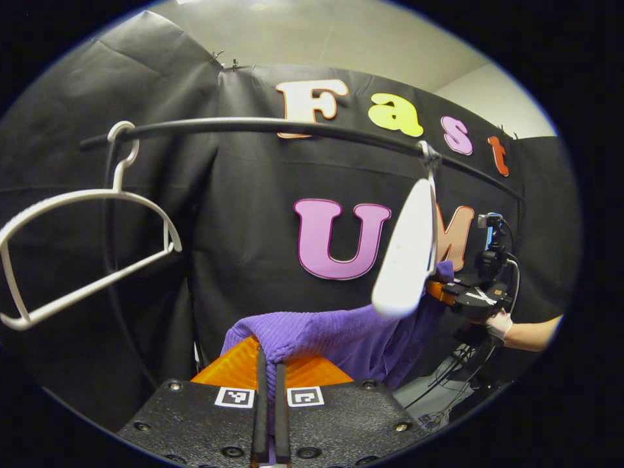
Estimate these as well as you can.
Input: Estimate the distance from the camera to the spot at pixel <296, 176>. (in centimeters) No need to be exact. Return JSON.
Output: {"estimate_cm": 62}
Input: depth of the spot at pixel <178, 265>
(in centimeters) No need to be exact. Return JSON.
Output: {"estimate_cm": 52}
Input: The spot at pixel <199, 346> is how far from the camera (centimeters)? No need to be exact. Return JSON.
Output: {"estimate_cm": 63}
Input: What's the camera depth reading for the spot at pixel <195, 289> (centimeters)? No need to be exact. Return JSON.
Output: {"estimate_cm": 61}
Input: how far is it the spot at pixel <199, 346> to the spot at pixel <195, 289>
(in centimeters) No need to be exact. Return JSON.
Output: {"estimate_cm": 30}
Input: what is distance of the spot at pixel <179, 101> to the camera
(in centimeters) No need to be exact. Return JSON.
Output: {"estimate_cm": 39}
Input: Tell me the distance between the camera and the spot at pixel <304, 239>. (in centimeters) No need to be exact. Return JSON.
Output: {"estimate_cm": 64}
